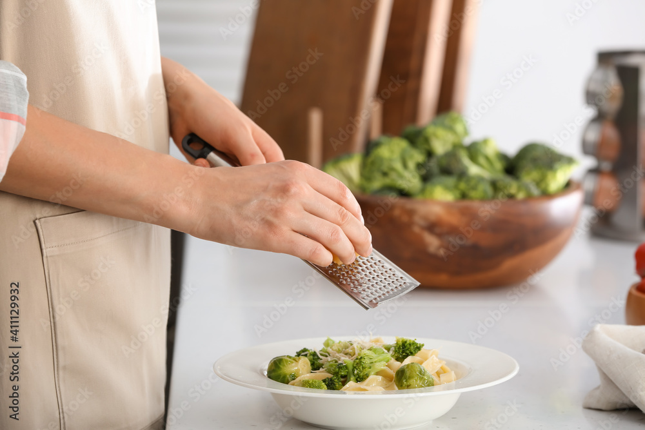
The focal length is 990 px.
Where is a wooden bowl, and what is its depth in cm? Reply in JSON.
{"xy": [472, 236], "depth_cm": 119.4}
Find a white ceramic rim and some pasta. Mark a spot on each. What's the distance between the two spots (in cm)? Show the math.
White ceramic rim: pixel (450, 351), depth ≈ 90.6 cm
Pasta: pixel (364, 367), depth ≈ 84.1 cm
Offset across the image ≈ 8.2 cm
Depth offset = 90.6 - 84.1 = 6.5 cm
Distance = √(offset across the image² + depth offset²) = √(8.2² + 6.5²) = 10.5 cm
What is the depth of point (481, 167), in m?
1.332
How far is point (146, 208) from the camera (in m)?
0.808
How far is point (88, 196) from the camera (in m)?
0.805
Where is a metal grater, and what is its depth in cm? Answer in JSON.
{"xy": [347, 278], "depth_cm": 91.5}
